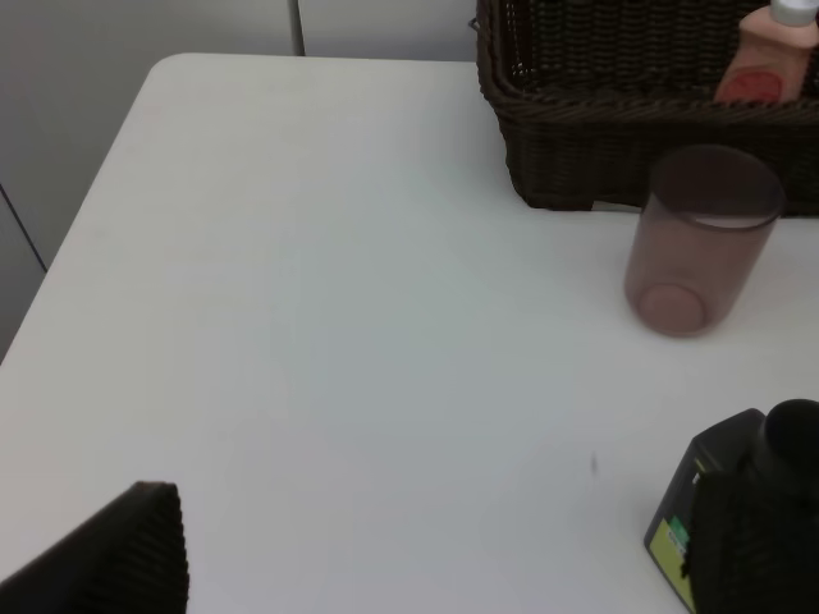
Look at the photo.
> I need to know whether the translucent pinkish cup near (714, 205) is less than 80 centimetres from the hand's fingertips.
Yes.
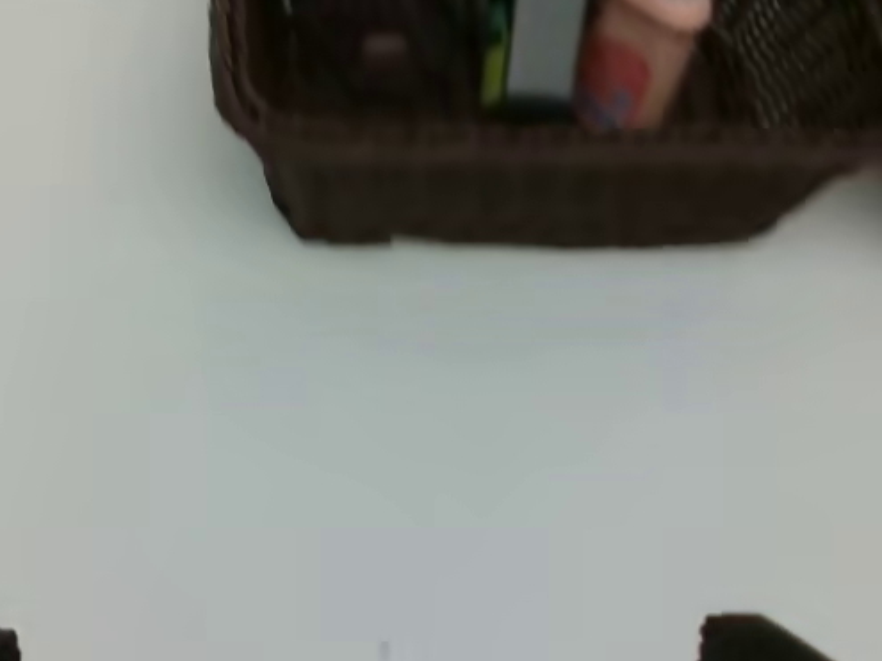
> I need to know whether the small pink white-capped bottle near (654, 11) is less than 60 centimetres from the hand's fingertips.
Yes.
